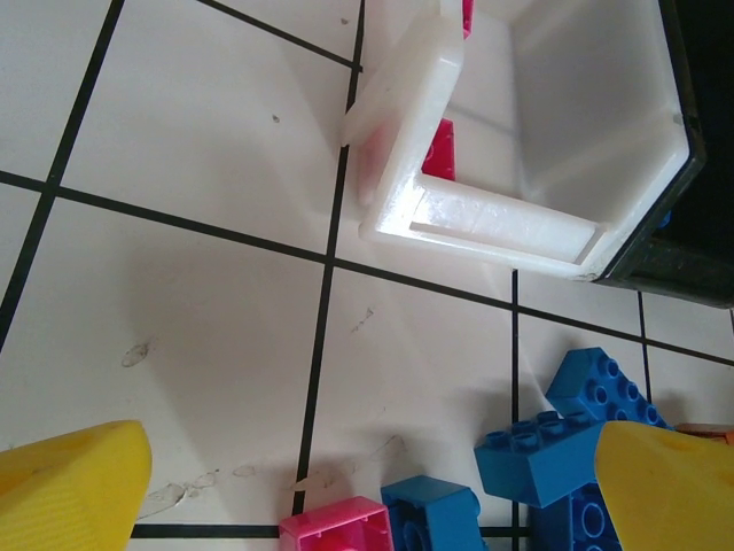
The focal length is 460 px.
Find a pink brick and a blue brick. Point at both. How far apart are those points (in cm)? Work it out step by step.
Pink brick: at (338, 530), depth ≈ 14.6 cm
Blue brick: at (430, 517), depth ≈ 14.5 cm
Difference in the image plane ≈ 3.0 cm
Depth difference = 14.6 − 14.5 = 0.1 cm
Straight-line distance = √(difference in the image plane² + depth difference²) = √(3.0² + 0.1²) = 3.0 cm
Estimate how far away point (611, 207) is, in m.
0.198
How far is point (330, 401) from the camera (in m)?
0.173
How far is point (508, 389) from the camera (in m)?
0.212
